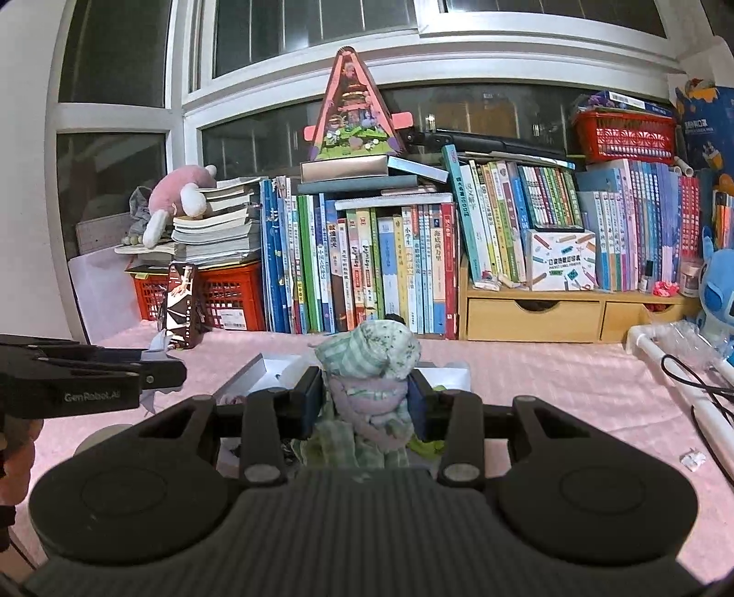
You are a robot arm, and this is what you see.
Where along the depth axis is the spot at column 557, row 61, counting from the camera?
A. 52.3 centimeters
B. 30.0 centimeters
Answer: A
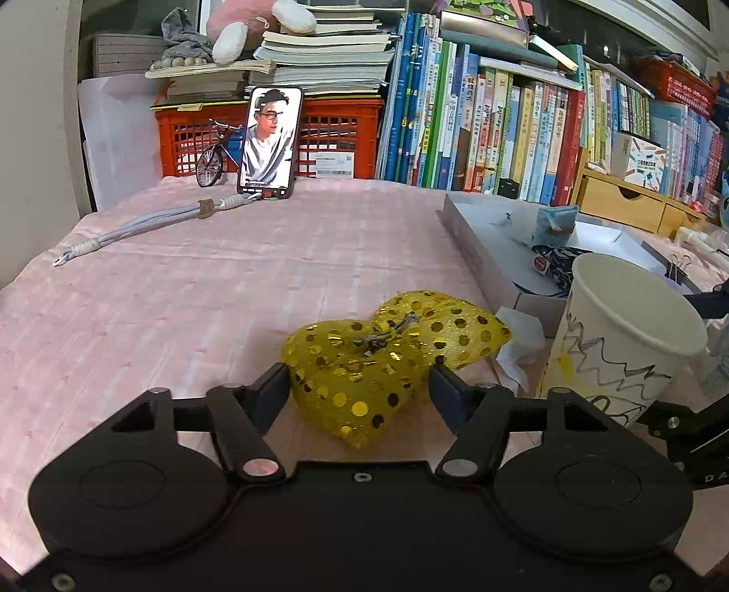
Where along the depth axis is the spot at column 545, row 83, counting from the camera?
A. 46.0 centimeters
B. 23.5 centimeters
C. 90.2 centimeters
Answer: A
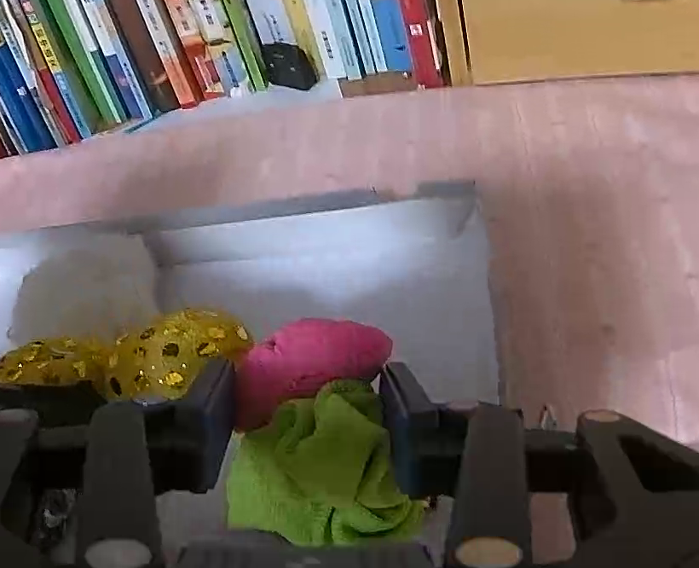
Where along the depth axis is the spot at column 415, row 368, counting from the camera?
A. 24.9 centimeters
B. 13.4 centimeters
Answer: A
